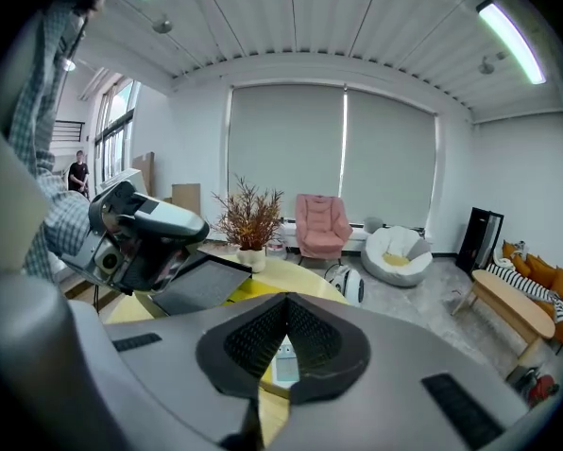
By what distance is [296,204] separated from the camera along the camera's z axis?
6.059 feet

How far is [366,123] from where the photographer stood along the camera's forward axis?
5.272 feet

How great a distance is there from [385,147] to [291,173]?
146.4 centimetres

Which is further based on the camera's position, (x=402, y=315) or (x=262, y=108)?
(x=262, y=108)

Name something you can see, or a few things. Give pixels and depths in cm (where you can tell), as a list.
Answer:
- pink chair (324, 229): 173.1 cm
- remote (285, 363)

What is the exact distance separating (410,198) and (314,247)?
6.034 feet

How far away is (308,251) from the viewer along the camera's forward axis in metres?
1.46

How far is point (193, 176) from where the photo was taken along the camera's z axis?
1992 millimetres

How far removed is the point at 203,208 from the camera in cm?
209.8

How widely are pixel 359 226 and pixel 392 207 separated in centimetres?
61.2

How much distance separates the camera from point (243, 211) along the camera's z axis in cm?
37.8

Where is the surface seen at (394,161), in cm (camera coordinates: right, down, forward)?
(165.8, -95.6, 166.8)

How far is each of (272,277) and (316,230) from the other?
4.616ft

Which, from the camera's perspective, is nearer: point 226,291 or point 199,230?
point 199,230

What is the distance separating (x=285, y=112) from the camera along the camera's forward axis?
5.768 ft

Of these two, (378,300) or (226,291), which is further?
(378,300)

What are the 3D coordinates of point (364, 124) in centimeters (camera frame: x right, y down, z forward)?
(117.2, -145.6, 161.9)

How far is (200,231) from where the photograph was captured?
0.14 m
